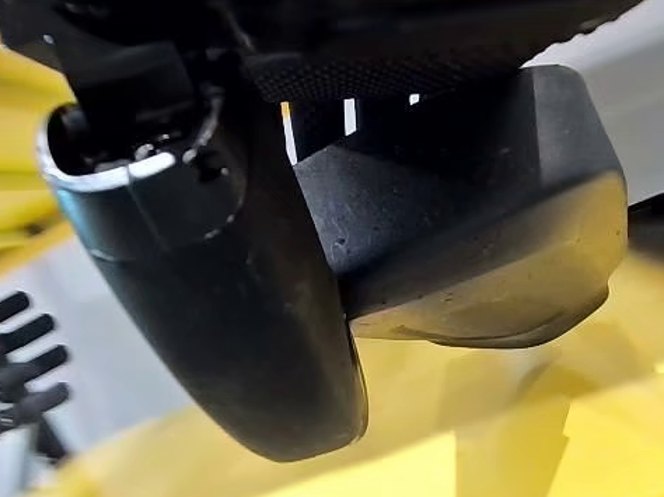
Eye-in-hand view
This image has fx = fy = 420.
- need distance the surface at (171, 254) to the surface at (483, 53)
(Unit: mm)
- 55 millimeters
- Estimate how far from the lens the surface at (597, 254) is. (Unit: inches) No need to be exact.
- 4 inches
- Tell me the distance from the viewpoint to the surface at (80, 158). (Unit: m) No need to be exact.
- 0.06 meters
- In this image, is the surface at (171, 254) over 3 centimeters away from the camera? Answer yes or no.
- yes
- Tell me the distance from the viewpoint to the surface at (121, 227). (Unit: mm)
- 59 millimeters
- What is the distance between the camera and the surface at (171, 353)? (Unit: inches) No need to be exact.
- 3 inches
